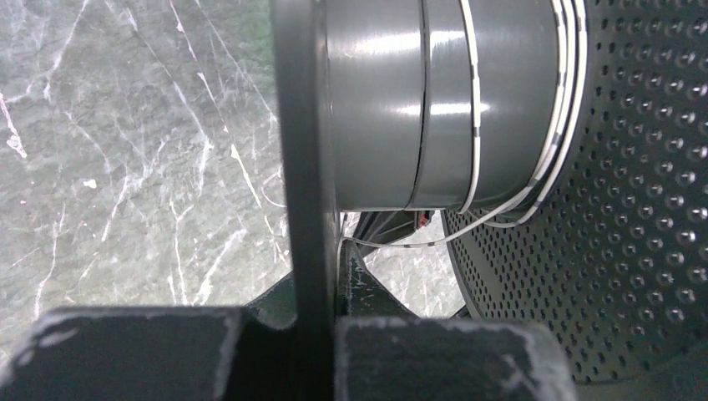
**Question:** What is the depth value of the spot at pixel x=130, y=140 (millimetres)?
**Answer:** 455

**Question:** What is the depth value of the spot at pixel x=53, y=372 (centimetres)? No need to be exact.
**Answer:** 3

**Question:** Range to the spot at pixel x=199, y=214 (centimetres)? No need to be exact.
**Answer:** 48

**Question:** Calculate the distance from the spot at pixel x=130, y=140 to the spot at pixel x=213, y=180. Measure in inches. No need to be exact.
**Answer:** 4

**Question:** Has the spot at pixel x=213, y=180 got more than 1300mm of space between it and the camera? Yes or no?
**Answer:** No

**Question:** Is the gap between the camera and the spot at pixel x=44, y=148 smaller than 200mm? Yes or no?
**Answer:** No

